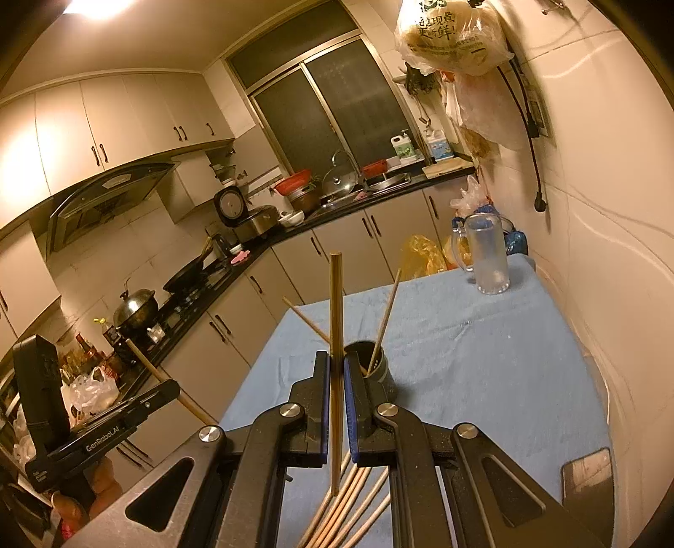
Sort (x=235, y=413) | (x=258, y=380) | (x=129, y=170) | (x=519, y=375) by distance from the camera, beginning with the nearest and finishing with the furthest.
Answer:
(x=519, y=375)
(x=235, y=413)
(x=258, y=380)
(x=129, y=170)

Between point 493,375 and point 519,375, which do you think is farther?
point 493,375

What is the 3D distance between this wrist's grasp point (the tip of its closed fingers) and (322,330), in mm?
520

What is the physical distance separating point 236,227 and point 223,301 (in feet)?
2.299

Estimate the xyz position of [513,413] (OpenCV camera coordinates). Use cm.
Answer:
(24.6, 16.7, 25.9)

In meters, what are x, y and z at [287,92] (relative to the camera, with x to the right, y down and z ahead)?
(-0.368, -1.642, 1.659)

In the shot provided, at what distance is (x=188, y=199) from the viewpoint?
1.492m

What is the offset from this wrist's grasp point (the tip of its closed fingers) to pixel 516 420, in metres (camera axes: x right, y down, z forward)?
(0.245, 0.137, 0.119)

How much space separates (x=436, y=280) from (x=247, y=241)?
1.527 m

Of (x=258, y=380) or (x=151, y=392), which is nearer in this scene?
(x=151, y=392)

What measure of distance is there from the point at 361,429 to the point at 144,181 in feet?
5.307

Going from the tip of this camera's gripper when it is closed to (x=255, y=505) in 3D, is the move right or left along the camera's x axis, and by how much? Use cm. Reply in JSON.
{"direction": "left", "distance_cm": 1.9}

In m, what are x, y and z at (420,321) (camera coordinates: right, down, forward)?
(0.184, 0.063, 0.515)

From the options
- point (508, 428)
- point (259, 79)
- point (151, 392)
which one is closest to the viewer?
point (151, 392)

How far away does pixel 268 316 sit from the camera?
5.314 feet

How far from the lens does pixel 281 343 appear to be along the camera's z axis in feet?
2.206

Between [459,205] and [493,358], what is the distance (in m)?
1.019

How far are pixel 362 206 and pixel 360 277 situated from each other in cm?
49.3

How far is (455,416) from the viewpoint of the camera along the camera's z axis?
307mm

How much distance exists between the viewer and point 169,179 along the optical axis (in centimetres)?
142.9

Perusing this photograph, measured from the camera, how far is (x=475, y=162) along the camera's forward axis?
3.590 feet

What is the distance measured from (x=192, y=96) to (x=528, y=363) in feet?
8.246

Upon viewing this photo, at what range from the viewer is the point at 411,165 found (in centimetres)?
171.9

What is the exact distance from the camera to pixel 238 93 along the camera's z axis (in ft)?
5.392

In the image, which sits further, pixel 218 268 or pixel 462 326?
pixel 218 268

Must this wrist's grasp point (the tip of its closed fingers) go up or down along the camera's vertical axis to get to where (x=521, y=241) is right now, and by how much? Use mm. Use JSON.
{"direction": "up", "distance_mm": 218}

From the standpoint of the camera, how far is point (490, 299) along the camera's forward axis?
462 millimetres
